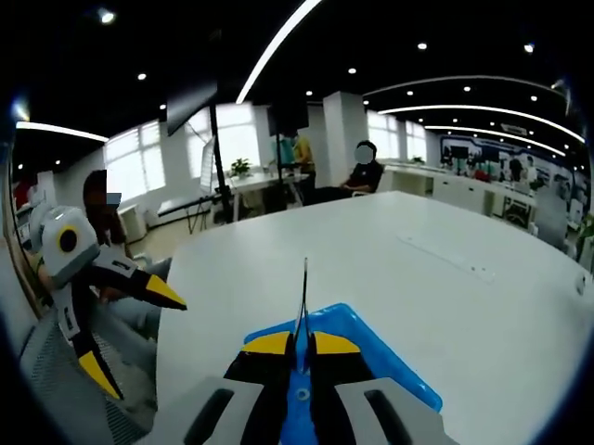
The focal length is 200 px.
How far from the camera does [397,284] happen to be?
0.32 meters

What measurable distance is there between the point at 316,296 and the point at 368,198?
742 millimetres

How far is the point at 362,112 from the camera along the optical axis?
345.7 centimetres

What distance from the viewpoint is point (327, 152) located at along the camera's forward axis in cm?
448.1

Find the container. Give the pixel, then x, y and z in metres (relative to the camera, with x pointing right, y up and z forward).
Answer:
(380, 358), at (0.079, -0.118, 0.155)

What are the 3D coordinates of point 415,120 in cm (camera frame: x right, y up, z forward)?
(381.3, 388.0, 481.7)

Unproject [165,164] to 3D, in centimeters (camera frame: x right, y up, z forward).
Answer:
(-288.1, 157.7, 327.4)

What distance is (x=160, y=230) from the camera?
11.222 ft

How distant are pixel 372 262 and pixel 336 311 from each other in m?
0.21

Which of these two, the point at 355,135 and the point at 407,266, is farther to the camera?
the point at 355,135

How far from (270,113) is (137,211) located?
3.44 meters

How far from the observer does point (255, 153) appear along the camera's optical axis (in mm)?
4032

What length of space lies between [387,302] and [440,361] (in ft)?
0.44

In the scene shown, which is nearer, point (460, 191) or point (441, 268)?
point (441, 268)

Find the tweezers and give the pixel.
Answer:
(303, 292)

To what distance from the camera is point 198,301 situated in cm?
31.1

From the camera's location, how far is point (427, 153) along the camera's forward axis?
5.23m

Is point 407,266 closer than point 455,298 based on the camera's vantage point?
No

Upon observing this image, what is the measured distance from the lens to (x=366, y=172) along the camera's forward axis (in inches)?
77.47
